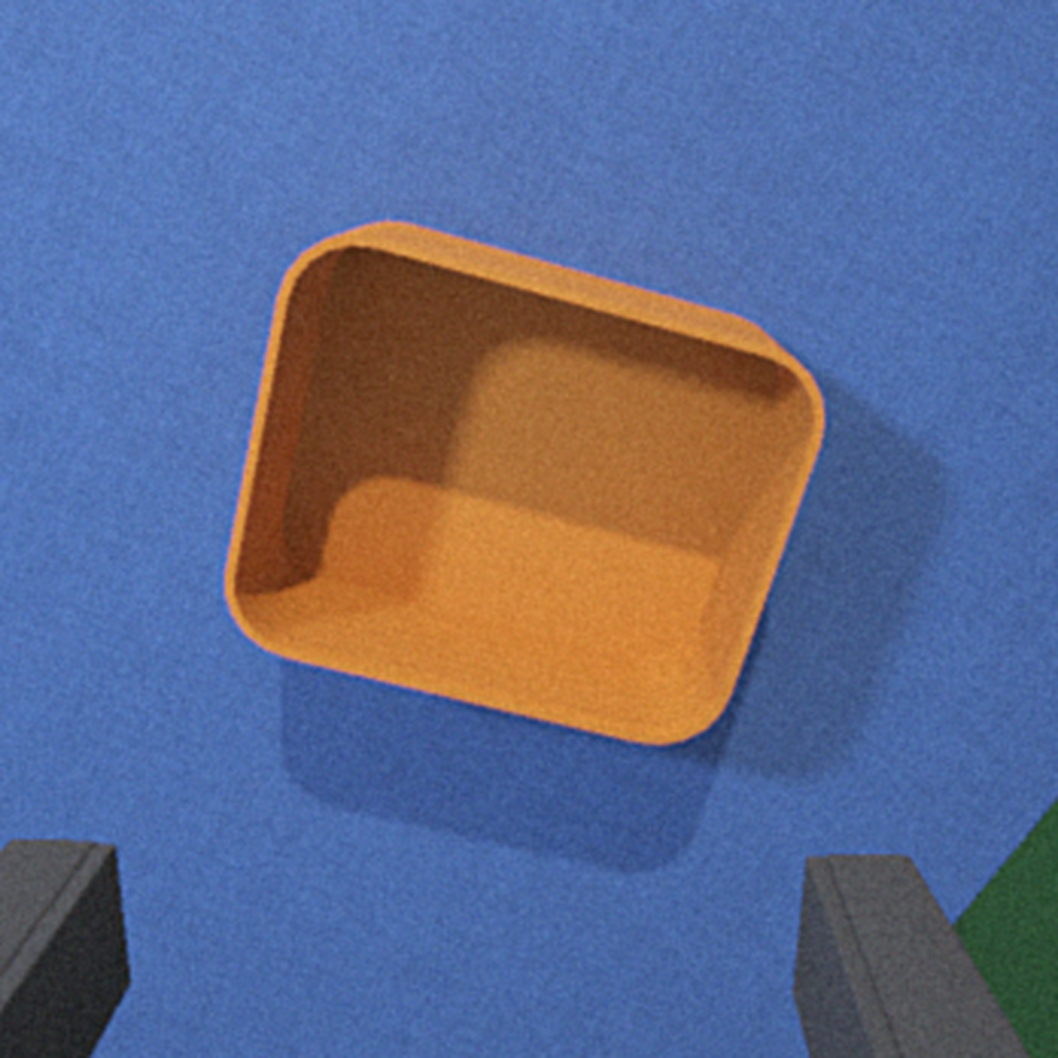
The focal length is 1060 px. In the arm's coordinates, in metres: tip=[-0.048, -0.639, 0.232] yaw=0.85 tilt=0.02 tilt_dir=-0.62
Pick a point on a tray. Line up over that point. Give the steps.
Tray: pixel (515, 481)
Going straight down, the gripper lands at: (521, 492)
Error right in the image ≈ -0.001 m
Error up in the image ≈ 0.003 m
Image right, in the arm's axes = (cos(yaw), sin(yaw)) = (cos(0.85), sin(0.85)) = (0.660, 0.751)
Image up, in the arm's axes = (-sin(yaw), cos(yaw)) = (-0.751, 0.660)
Move = error right × image right + error up × image up = -0.001 × (0.660, 0.751) + 0.003 × (-0.751, 0.660) = (-0.003, 0.001) m
Goal = tip + move = (-0.048, -0.639) + (-0.003, 0.001) = (-0.051, -0.638) m
Length of the move = √((-0.003)² + 0.001²) = 0.003 m
Lined up already (within 0.02 m)? 0.003 < 0.02, so yes
